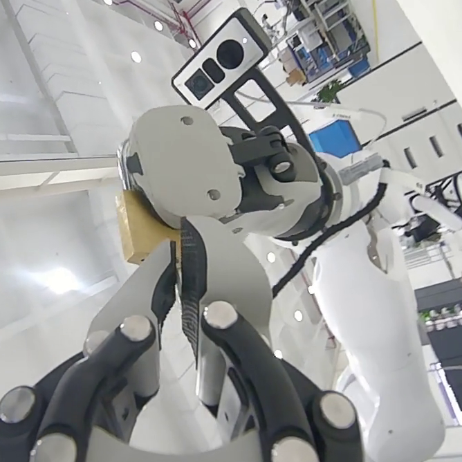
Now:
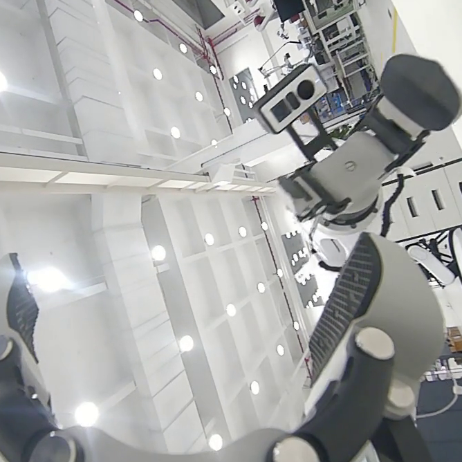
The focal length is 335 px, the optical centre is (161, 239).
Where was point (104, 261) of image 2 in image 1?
[110, 255]
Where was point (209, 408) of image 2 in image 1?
hidden
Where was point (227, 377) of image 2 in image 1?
hidden
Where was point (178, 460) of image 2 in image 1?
on the gripper
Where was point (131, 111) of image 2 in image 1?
[115, 99]
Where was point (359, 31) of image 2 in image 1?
out of view
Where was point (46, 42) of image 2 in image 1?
[18, 42]
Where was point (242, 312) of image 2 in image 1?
hidden
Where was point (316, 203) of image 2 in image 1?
moved
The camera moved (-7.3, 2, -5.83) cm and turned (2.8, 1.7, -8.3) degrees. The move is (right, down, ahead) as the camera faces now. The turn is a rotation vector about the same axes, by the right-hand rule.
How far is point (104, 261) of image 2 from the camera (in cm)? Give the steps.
Same point in image 1: (110, 255)
Lens distortion: small
Without the rotation = (110, 255) rotated by (-2.8, -1.7, 8.3) degrees = (97, 263)
Shift in x = 97 - 104 = -7 px, too small to triangulate
Estimated depth ≈ 401.7 cm
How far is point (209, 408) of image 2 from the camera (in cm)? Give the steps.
Same point in image 1: hidden, so can't triangulate
Estimated depth ≈ 468.5 cm
